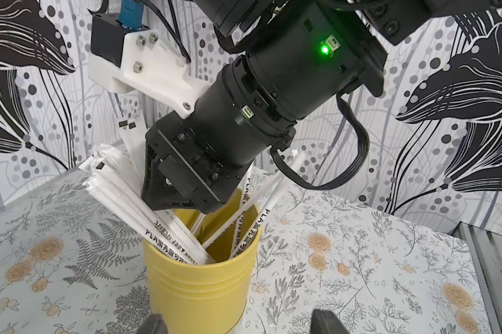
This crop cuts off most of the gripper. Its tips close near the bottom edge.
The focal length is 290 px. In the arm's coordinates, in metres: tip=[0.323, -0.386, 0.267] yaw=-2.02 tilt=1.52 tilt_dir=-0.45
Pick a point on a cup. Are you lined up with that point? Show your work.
Cup: pixel (199, 283)
Spot straight below the gripper: below the image
Offset right in the image ≈ -0.017 m
Offset up in the image ≈ 0.105 m
Image right, in the arm's axes = (cos(yaw), sin(yaw)) = (cos(-2.02), sin(-2.02)) = (-0.434, -0.901)
Image up, in the arm's axes = (-sin(yaw), cos(yaw)) = (0.901, -0.434)
Move = offset right × image right + offset up × image up = -0.017 × (-0.434, -0.901) + 0.105 × (0.901, -0.434) = (0.102, -0.030) m
New position = tip + move = (0.323, -0.386) + (0.102, -0.030) = (0.425, -0.416) m
Distance to move = √(0.102² + (-0.030)²) = 0.106 m
Lined up (within 0.02 m)? 0.106 ≥ 0.02, so no
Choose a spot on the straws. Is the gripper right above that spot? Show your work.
Straws: pixel (130, 194)
Spot straight below the gripper: below the image
Offset right in the image ≈ -0.077 m
Offset up in the image ≈ 0.129 m
Image right, in the arm's axes = (cos(yaw), sin(yaw)) = (cos(-2.02), sin(-2.02)) = (-0.434, -0.901)
Image up, in the arm's axes = (-sin(yaw), cos(yaw)) = (0.901, -0.434)
Move = offset right × image right + offset up × image up = -0.077 × (-0.434, -0.901) + 0.129 × (0.901, -0.434) = (0.150, 0.013) m
New position = tip + move = (0.323, -0.386) + (0.150, 0.013) = (0.473, -0.373) m
Distance to move = √(0.150² + 0.013²) = 0.151 m
Lined up (within 0.02 m)? 0.151 ≥ 0.02, so no
